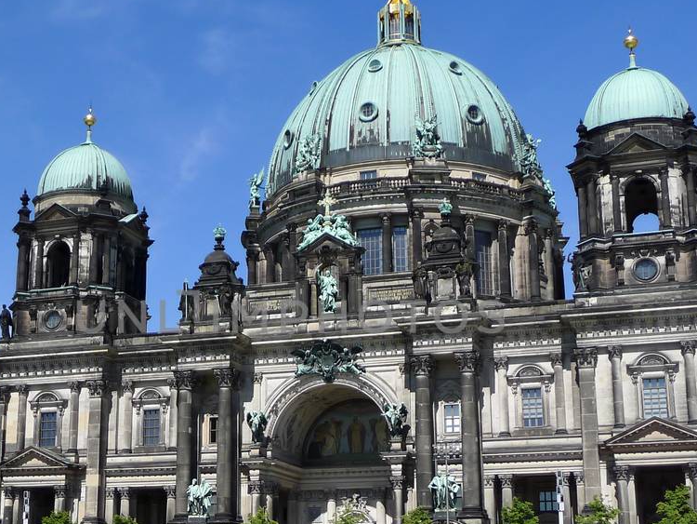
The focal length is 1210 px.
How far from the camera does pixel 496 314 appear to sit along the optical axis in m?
78.4

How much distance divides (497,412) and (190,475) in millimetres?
20320

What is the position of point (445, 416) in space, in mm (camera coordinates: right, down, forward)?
(6141, 9827, 77007)

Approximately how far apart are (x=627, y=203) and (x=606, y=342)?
1140cm

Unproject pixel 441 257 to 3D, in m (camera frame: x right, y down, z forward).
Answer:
(6.06, -0.25, 79.61)

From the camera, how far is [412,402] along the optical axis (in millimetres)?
77436

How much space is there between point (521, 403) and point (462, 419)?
4467mm

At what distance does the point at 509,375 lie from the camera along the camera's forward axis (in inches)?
3039

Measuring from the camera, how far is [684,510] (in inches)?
2576

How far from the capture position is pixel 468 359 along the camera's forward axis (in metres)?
75.5

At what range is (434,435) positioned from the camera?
7617 cm

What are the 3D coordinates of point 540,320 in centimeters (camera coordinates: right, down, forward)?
(1199, 372, 7662)

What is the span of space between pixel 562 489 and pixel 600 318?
10.8m

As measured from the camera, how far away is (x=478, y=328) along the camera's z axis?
76.7 meters

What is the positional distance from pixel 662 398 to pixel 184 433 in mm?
30222

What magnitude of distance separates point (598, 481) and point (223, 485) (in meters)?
23.4

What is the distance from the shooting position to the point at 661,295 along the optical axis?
73.7 m

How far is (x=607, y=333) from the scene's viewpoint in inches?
2914
